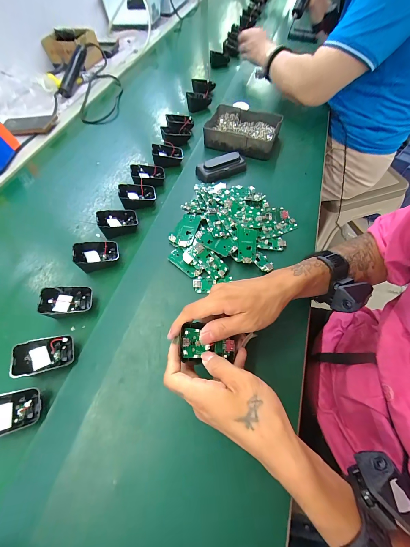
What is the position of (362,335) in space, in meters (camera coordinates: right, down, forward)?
(0.285, 0.112, 0.428)

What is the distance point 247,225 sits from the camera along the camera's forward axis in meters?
0.414

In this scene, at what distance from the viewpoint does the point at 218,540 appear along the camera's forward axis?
0.764 feet

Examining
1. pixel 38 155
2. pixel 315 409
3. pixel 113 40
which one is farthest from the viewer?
pixel 113 40

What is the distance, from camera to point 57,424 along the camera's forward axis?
292 millimetres

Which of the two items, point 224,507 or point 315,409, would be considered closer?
point 224,507

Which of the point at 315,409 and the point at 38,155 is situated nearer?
the point at 315,409

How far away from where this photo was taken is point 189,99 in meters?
0.661

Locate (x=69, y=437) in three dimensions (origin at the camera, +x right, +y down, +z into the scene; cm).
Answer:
(-16.0, 19.5, 28.2)

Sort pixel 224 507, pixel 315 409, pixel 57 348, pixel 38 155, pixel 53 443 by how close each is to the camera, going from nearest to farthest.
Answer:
pixel 224 507 < pixel 53 443 < pixel 57 348 < pixel 315 409 < pixel 38 155

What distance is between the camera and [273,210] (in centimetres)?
43.8

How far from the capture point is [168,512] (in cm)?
24.6

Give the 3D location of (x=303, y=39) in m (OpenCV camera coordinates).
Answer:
(0.387, -0.917, 0.931)

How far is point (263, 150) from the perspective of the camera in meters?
0.534

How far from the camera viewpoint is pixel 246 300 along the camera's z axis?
0.867 ft

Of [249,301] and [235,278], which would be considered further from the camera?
[235,278]

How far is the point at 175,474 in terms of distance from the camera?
26.4 cm

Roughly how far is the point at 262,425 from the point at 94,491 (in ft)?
0.682

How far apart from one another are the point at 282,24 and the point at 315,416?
151.2 centimetres

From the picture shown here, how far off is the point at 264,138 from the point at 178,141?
8.08 inches

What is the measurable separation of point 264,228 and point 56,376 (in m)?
0.401

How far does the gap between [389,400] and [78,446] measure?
41.6cm

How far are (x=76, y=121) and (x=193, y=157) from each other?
40.4 cm
